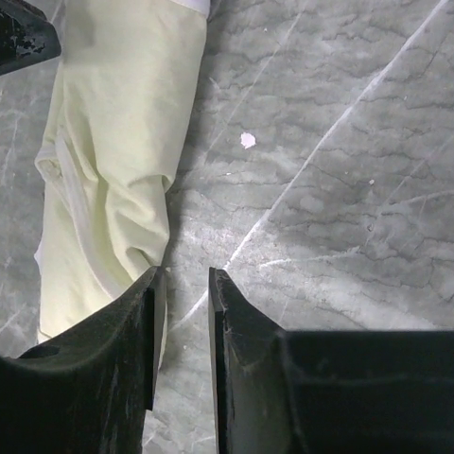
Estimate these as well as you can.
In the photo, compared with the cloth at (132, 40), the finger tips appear lower.
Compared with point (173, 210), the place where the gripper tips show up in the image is lower.
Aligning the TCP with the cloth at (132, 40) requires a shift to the left.
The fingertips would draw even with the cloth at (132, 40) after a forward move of 3.4 in.
